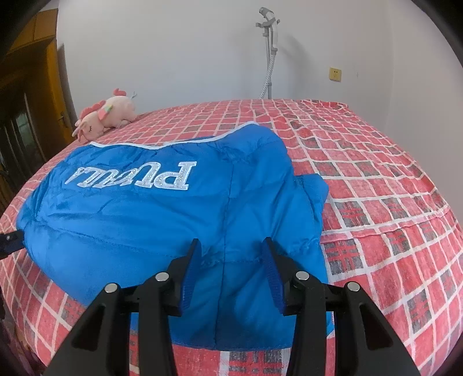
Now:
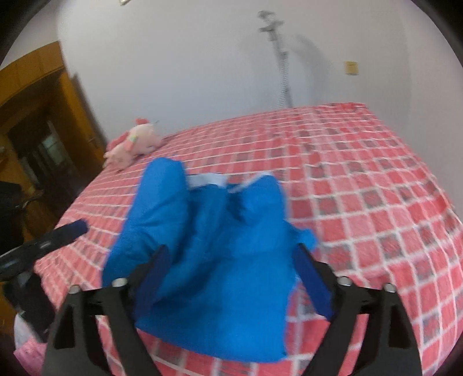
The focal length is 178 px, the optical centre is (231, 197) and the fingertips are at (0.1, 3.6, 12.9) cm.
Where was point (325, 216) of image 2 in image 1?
[325, 176]
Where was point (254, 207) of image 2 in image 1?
[249, 146]
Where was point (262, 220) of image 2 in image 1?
[262, 159]
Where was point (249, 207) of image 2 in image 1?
[243, 148]
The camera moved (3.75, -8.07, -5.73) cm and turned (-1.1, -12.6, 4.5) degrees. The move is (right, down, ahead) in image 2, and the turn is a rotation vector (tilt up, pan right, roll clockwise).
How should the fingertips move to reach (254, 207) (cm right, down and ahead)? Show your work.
In image 1: (249, 146)
Lens distortion: small
Corrected for the turn = (249, 146) rotated by (1.1, 12.6, -4.5) degrees = (286, 137)
Shift in y = 137 − 207 = -70 px
Pixels from centre = 137 − 197 = -60 px
Depth = (focal length × move down − pixels from centre × move ahead) ÷ shift = (178 × (-8.07) − (-60) × (-5.73)) ÷ (-70) = (-1436.46 − 343.8) ÷ (-70) = -1780.26 ÷ (-70) = 25.4 cm
Right of the camera = (x − centre x) × depth ÷ focal length = (254 − 231) × 25.4 ÷ 178 = 3.3 cm
Down from the camera = (y − centre y) × depth ÷ focal length = (207 − 197) × 25.4 ÷ 178 = 1.4 cm
From the fingertips = (right, down, depth) − fingertips = (3.3, 1.4, 25.4) − (0.1, 3.6, 12.9) = (3.2, -2.2, 12.5) cm
Between the fingers? no
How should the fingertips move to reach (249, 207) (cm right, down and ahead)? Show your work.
In image 1: (243, 148)
Lens distortion: small
Corrected for the turn = (243, 148) rotated by (1.1, 12.6, -4.5) degrees = (279, 140)
Shift in y = 140 − 207 = -67 px
Pixels from centre = 140 − 197 = -57 px
Depth = (focal length × move down − pixels from centre × move ahead) ÷ shift = (178 × (-8.07) − (-57) × (-5.73)) ÷ (-67) = (-1436.46 − 326.61) ÷ (-67) = -1763.07 ÷ (-67) = 26.3 cm
Right of the camera = (x − centre x) × depth ÷ focal length = (249 − 231) × 26.3 ÷ 178 = 2.7 cm
Down from the camera = (y − centre y) × depth ÷ focal length = (207 − 197) × 26.3 ÷ 178 = 1.5 cm
From the fingertips = (right, down, depth) − fingertips = (2.7, 1.5, 26.3) − (0.1, 3.6, 12.9) = (2.6, -2.1, 13.4) cm
Between the fingers? no
